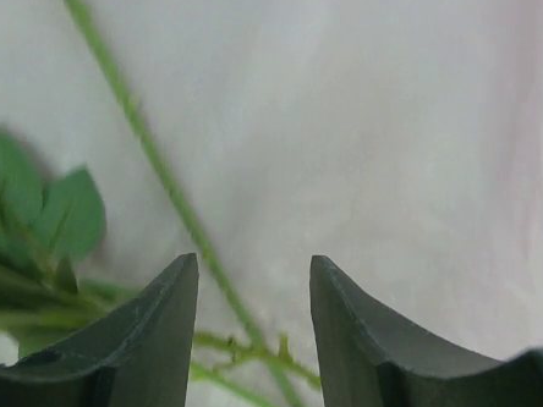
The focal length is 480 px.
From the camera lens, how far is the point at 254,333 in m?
0.240

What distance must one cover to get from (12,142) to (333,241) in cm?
15.7

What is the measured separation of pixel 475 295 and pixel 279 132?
0.499 ft

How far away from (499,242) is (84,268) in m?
0.230

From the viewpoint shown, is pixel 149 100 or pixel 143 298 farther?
pixel 149 100

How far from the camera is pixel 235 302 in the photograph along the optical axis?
23.6 centimetres

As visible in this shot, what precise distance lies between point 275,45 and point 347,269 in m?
0.120

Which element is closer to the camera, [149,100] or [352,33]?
[149,100]

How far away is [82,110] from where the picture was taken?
20.8cm

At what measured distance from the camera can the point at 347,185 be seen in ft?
0.824

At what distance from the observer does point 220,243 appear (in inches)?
9.13

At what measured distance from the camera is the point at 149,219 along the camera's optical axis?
8.69 inches

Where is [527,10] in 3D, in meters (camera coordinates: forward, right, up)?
(0.280, 0.150, 0.113)

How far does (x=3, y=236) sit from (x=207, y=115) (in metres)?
0.102

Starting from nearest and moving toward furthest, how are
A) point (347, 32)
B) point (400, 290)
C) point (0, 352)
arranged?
point (0, 352) → point (347, 32) → point (400, 290)

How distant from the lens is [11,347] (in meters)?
0.202

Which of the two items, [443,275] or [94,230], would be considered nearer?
[94,230]

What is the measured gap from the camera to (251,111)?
23.2 cm

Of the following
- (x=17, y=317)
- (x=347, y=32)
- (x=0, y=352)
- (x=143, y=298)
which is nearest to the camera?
(x=143, y=298)

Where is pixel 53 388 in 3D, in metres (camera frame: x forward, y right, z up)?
(0.047, -0.022, -0.018)

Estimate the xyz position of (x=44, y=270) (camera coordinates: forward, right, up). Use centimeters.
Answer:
(18.9, -9.1, -2.7)

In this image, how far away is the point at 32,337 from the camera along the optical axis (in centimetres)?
17.8

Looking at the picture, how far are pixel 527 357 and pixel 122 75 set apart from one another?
20.7cm
